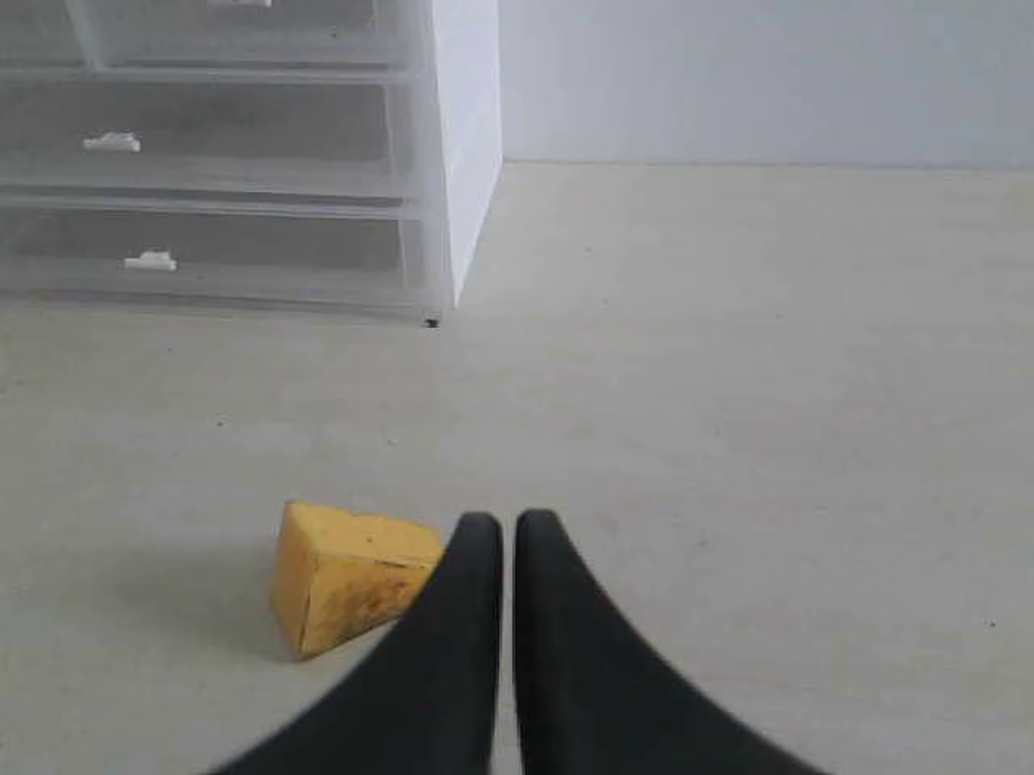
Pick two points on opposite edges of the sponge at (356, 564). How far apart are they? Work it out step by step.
True size ≈ 4.8 cm
Endpoints: (343, 643), (366, 513)
Size in pixels = √((366 − 343)² + (643 − 513)²) = 132 px
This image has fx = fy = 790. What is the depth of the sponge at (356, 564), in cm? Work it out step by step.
Depth = focal length × true size ÷ size in pixels = 790 × 4.8 ÷ 132 = 28.7 cm
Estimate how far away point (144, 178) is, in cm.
44.8
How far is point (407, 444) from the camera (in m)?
0.391
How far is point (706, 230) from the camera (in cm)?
57.0
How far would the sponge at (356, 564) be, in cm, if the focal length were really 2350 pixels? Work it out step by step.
Depth = focal length × true size ÷ size in pixels = 2350 × 4.8 ÷ 132 = 85.5 cm
